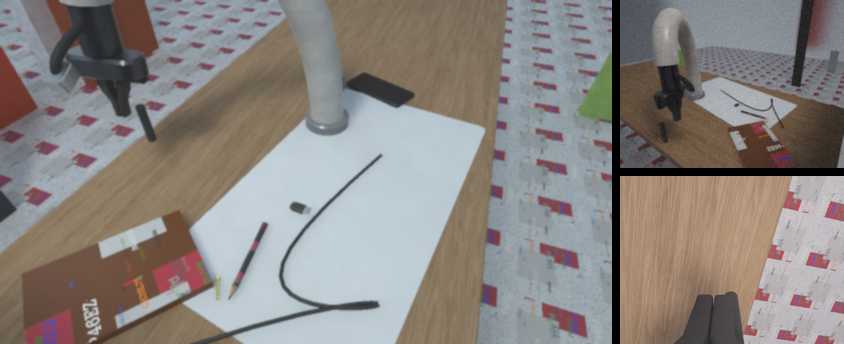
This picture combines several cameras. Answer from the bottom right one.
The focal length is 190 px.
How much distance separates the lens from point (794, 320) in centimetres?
121.9

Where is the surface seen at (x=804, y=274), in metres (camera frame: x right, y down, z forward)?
(0.411, 0.081, 1.095)

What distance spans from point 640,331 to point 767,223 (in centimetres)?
20.6

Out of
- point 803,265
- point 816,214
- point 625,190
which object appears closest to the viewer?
point 625,190

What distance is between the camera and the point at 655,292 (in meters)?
0.23

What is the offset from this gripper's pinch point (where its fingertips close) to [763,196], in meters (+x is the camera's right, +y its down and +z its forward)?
(0.042, -0.091, 0.076)

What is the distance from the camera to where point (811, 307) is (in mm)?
1188

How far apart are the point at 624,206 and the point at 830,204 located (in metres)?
0.99

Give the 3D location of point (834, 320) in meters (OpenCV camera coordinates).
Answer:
(0.656, 0.393, 1.237)

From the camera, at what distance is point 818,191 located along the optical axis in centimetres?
92.6

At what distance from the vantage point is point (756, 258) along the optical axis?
0.705 feet

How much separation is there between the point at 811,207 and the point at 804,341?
2.892ft

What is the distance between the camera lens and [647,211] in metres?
0.19

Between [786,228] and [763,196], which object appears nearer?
[763,196]

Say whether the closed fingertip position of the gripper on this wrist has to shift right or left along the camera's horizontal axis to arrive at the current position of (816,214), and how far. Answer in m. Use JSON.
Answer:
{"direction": "right", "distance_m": 0.434}

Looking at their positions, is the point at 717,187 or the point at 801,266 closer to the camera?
the point at 717,187

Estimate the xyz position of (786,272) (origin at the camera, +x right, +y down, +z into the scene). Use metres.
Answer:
(0.309, 0.070, 1.085)

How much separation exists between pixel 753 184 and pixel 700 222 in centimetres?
6.3

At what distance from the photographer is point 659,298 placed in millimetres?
229

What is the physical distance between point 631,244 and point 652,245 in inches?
0.88

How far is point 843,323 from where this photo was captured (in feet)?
4.09

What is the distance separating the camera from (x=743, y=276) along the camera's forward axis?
0.22 m

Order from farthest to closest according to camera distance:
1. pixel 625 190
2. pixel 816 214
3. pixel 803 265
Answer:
pixel 803 265
pixel 816 214
pixel 625 190

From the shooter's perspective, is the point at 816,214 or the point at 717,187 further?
the point at 816,214

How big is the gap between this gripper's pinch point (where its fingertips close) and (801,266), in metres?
1.04

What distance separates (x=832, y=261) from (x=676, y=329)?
104.3 cm
